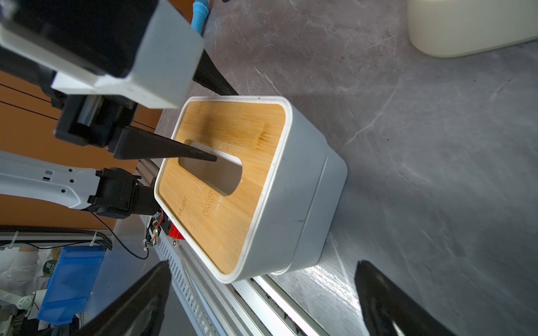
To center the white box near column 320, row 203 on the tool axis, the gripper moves 5.2cm to the right and 2.2cm down.
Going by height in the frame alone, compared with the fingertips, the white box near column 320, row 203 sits higher.
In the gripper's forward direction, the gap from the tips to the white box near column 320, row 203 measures 8.0cm.
